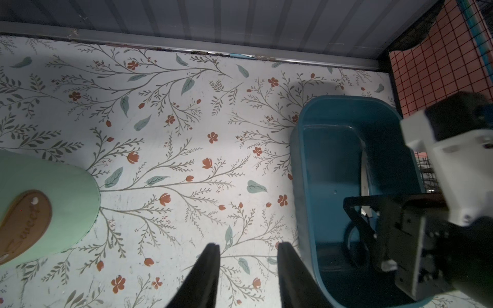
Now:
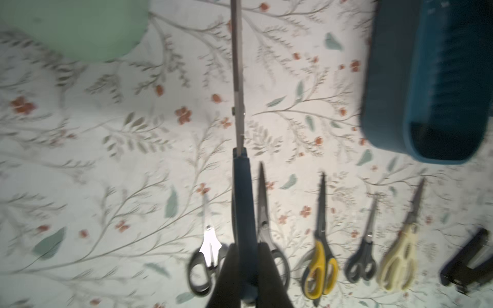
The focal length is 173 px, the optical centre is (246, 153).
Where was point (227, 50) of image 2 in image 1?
[159, 219]
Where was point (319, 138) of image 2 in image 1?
[257, 280]
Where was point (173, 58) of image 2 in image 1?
[114, 236]
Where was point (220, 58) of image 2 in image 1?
[152, 226]
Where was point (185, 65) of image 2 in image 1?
[123, 239]
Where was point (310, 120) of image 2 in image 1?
[244, 263]
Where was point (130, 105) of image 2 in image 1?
[75, 283]
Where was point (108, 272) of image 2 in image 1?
out of view
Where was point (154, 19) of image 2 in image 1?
[103, 211]
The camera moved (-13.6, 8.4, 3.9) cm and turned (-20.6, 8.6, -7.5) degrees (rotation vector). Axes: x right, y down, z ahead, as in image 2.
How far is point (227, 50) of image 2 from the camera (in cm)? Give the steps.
Match in image 1: (159, 219)
Lens distortion: small, but non-square pixels can throw off triangulation
Estimated depth ≈ 18.6 cm
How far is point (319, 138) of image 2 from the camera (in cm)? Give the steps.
Match in image 1: (257, 280)
Lens distortion: small, but non-square pixels can throw off triangulation
Estimated depth ≈ 23.3 cm
